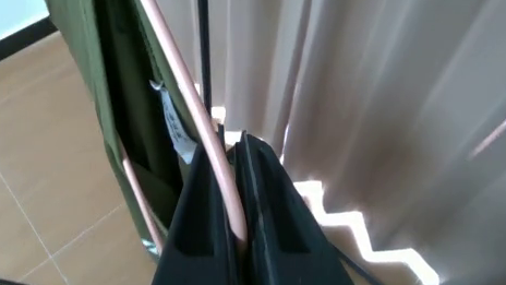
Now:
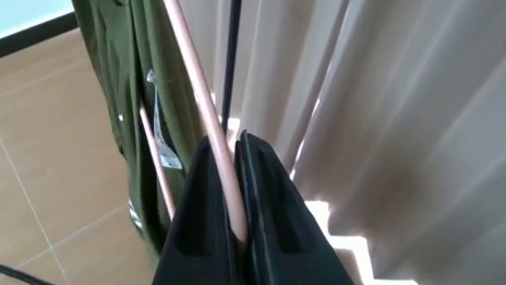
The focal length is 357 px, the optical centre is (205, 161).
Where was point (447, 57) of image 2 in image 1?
[419, 24]
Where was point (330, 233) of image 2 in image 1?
[327, 211]
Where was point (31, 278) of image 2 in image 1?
out of view
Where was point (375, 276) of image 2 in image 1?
[374, 249]
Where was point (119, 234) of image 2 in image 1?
[118, 234]
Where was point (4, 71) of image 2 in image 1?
out of view
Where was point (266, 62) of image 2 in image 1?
[243, 48]
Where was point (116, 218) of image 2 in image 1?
[112, 221]
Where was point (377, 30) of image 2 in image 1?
[347, 4]
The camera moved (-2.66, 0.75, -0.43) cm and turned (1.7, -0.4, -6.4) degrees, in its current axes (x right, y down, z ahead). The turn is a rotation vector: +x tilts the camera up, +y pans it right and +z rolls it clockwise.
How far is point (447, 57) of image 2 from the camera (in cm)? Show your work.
In image 1: (419, 24)
Lens distortion: too large to triangulate
Depth: about 61.3 cm
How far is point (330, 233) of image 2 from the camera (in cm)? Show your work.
In image 1: (327, 211)
Lens distortion: small
Corrected for the turn = (327, 211) rotated by (-1.7, 0.4, 6.4) degrees = (323, 236)
Disparity in x = 323 - 330 = -7 px, too small to triangulate
Depth: about 117.0 cm
